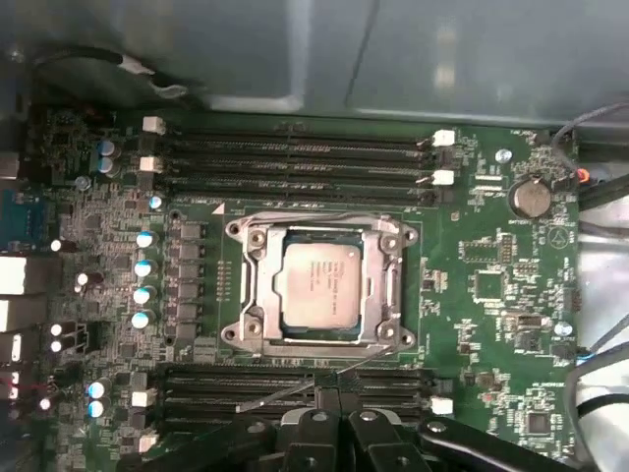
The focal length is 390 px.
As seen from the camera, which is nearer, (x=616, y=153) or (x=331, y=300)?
(x=331, y=300)

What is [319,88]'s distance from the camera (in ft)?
0.61

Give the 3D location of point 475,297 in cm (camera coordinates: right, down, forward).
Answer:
(9.0, 3.2, 21.6)

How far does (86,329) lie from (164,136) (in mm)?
107

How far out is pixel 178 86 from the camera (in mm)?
190

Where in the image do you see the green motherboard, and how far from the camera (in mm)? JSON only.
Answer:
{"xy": [491, 296], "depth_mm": 217}

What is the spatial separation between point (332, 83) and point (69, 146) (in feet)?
0.48

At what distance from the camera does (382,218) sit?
21.2 cm

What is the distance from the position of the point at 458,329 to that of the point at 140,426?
6.78 inches

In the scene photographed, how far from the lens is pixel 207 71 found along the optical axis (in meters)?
0.18

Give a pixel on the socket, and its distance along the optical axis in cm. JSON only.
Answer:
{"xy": [247, 296], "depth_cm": 20.6}

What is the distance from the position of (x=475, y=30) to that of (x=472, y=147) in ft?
0.31

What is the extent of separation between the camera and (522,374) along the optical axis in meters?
0.22

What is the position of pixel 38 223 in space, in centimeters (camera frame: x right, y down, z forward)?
(-14.8, -0.9, 20.6)

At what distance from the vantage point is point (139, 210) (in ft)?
0.69

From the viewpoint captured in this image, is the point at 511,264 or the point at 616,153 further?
the point at 616,153

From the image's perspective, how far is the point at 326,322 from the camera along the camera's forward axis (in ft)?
0.67

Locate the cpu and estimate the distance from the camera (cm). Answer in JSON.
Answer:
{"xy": [321, 283], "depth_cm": 20.5}

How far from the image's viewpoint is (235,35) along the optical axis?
149 millimetres

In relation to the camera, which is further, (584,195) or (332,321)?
(584,195)
